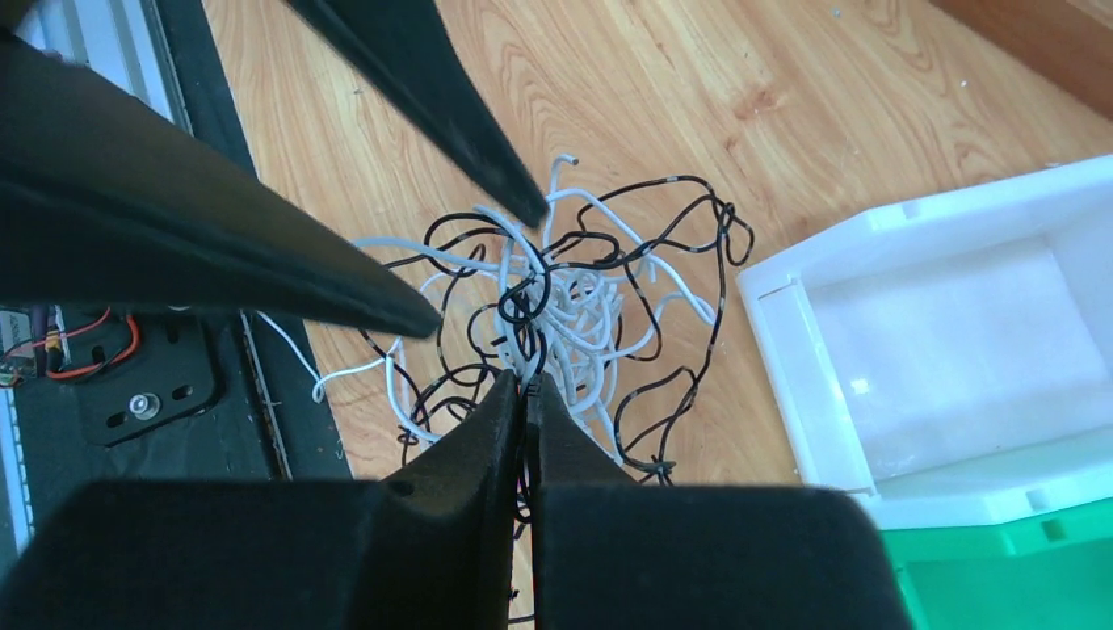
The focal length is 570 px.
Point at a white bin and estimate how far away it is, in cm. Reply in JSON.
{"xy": [933, 311], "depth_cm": 28.7}
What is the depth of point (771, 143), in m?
0.32
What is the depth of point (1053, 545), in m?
0.19
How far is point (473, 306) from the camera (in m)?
0.30
